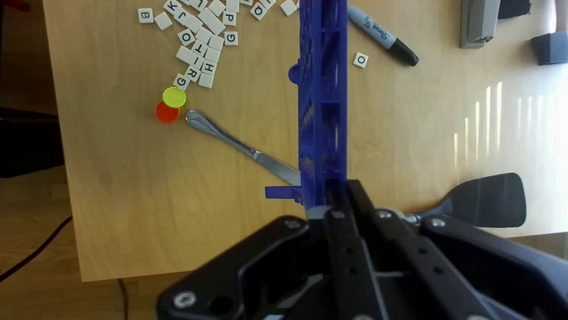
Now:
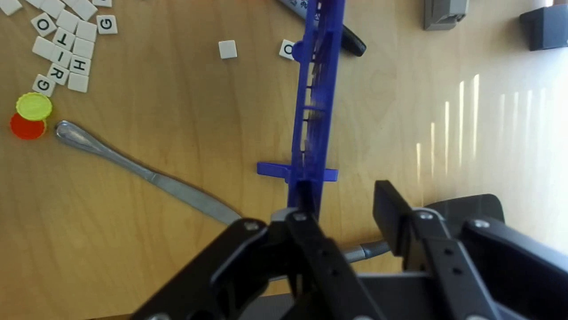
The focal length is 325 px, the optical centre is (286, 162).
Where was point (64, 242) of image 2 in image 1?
[182, 204]
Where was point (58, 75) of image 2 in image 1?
[193, 75]
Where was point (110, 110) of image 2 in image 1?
[226, 102]
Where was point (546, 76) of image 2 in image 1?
[552, 85]
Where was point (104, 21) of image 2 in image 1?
[230, 36]
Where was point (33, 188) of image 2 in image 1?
[164, 161]
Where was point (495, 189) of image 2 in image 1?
[515, 173]
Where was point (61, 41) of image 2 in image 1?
[197, 49]
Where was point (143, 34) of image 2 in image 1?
[255, 46]
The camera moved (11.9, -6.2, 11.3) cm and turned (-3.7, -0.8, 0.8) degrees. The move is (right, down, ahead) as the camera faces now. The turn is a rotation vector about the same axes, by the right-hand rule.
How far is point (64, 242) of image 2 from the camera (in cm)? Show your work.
In image 1: (182, 204)
Lens distortion: small
Without the rotation = (182, 204) rotated by (3.7, 0.8, -0.8) degrees = (188, 184)
Shift in x = 188 - 64 = 124 px
Pixels from centre = 188 - 286 = -98 px
Depth = (focal length * move right - pixels from centre * move ahead) / shift = (325 * 11.9 - (-98) * 11.3) / 124 = (3867.5 - (-1107.4)) / 124 = 4974.9 / 124 = 40.1 cm
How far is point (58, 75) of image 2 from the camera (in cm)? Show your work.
In image 1: (193, 75)
Lens distortion: small
Without the rotation = (193, 75) rotated by (3.7, 0.8, -0.8) degrees = (195, 54)
Shift in x = 195 - 58 = 137 px
Pixels from centre = 195 - 286 = -91 px
Depth = (focal length * move right - pixels from centre * move ahead) / shift = (325 * 11.9 - (-91) * 11.3) / 137 = (3867.5 - (-1028.3)) / 137 = 4895.8 / 137 = 35.7 cm
